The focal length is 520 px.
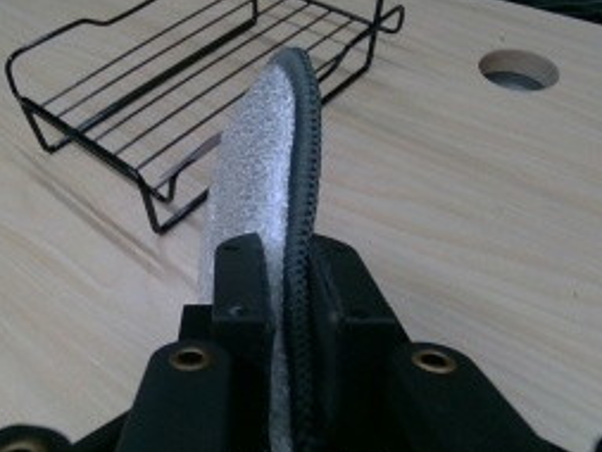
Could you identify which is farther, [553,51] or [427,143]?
[553,51]

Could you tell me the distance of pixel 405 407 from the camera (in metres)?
0.066

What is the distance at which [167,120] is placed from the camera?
328 mm

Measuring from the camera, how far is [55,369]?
0.216 meters

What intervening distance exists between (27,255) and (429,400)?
0.818 feet

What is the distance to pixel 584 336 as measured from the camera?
23.8 centimetres

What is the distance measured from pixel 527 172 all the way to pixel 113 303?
0.232 meters

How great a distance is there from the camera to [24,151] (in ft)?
1.008

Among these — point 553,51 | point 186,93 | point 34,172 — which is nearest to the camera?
point 34,172

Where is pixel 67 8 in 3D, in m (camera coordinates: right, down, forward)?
(-0.200, -0.188, 0.424)

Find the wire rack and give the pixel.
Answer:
(203,70)

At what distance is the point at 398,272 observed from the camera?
25.6 centimetres

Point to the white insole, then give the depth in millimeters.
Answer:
(267, 155), 128 millimeters

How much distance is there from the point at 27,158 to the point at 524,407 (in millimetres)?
295

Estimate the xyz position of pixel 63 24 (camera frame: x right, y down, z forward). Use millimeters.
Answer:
(-195, -166, 405)

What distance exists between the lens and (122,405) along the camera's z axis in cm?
20.8

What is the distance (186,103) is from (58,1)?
201mm

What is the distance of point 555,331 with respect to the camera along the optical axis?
23.9 cm

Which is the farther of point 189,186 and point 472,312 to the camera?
point 189,186
